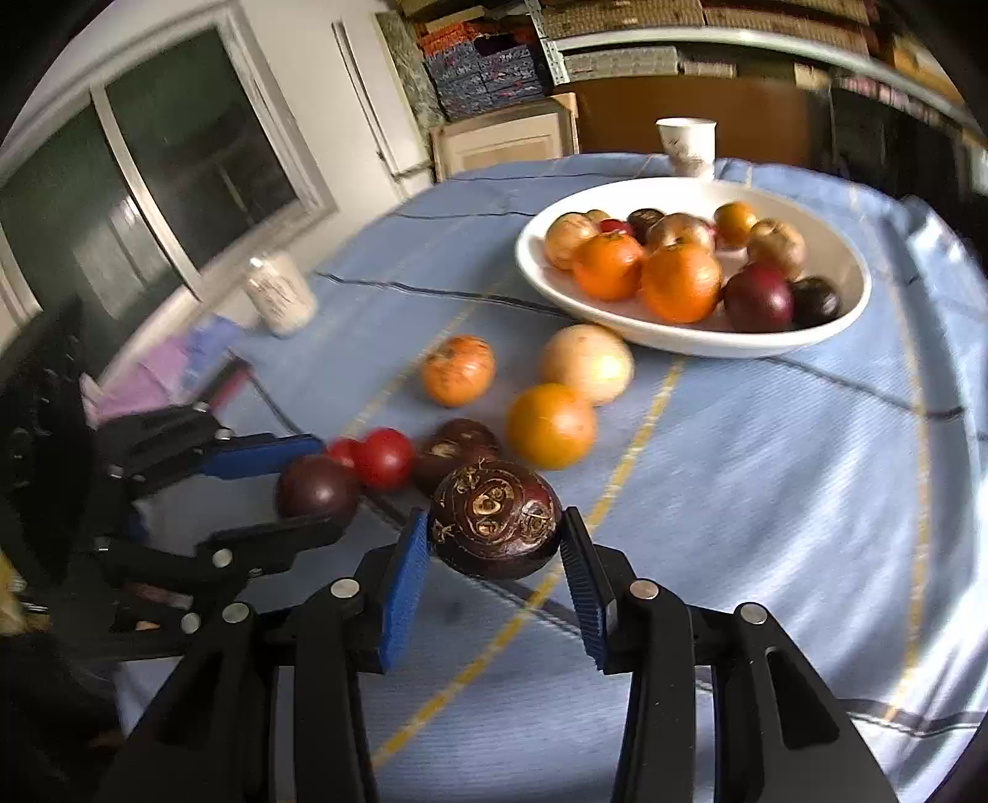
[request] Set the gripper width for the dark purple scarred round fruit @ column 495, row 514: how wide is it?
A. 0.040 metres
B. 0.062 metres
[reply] A
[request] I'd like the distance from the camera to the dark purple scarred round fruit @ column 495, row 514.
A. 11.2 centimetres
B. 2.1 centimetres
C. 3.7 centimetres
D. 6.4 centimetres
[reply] A
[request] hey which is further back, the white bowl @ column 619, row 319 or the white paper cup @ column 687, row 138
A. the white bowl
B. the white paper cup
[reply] B
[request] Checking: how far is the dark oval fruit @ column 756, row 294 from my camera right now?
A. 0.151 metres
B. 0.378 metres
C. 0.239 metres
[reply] A
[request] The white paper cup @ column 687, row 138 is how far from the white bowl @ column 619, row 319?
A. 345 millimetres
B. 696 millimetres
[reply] A
